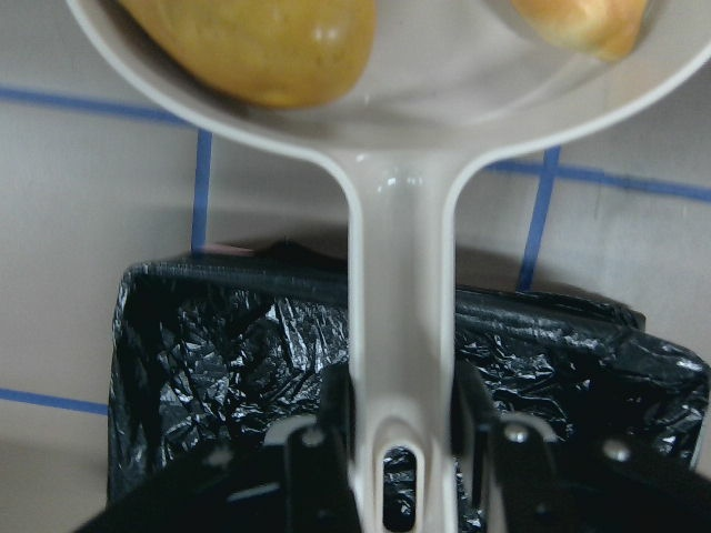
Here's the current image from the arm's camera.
Q1. Quick sanity check: point (302, 294) more than 18cm out from the camera?
A1. yes

Q2. Point (213, 470) vs point (62, 503): is the first one farther from the camera?
A2. no

Q3. Estimate the extra distance from the camera to point (100, 209) compared with point (549, 80). Use centimetres.
A3. 15.6cm

Q4. Say the depth of point (650, 262). Use centimetres.
A4. 35.3cm

Q5. How much distance separates the camera from point (226, 195)? Use centimetres.
A5. 34.9cm

Q6. Estimate the real-world distance between point (650, 262) and point (549, 80). Use centimetres.
A6. 21.1cm

